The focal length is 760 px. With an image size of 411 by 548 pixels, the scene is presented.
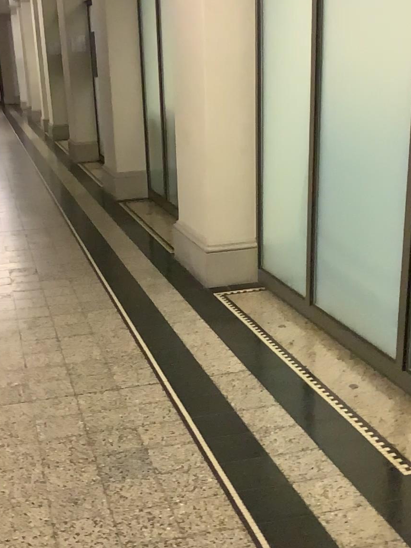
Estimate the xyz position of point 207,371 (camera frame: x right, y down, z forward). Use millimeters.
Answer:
(12, 472, 3657)

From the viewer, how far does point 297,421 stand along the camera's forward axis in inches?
123

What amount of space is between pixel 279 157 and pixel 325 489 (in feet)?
8.65

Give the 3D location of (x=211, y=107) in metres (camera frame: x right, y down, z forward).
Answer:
(0.03, -1.03, 4.83)

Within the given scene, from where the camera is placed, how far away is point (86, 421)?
3165 mm

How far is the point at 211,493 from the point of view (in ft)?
8.61

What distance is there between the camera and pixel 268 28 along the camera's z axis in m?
4.79

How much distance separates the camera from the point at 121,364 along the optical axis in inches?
148

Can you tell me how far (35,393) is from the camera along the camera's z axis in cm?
345

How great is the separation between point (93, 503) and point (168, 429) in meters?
0.61

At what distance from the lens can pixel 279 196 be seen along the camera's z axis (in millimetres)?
4855

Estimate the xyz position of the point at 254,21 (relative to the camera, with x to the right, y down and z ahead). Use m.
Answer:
(0.29, -1.52, 4.76)

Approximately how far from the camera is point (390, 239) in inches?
133

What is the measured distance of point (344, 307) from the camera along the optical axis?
4.00m
